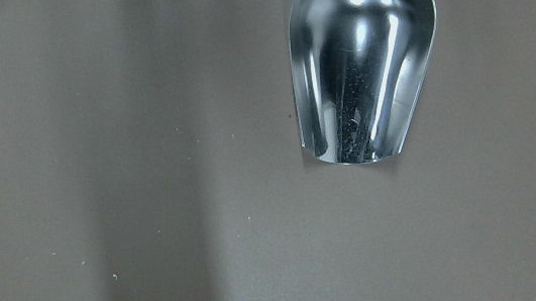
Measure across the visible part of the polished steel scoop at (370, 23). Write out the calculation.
Actual size ~ 9.5 cm
Endpoints: (289, 23), (434, 23)
Size in the image = 434 - 289 = 145 px
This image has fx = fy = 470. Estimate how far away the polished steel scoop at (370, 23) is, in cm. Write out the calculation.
Depth = focal length * actual size / size in the image = 470 * 9.5 / 145 = 30.8 cm
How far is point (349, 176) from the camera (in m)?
0.347
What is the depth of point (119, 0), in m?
0.360
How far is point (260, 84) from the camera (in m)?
0.352
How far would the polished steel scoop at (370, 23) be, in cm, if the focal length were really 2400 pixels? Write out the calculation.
Depth = focal length * actual size / size in the image = 2400 * 9.5 / 145 = 157.2 cm
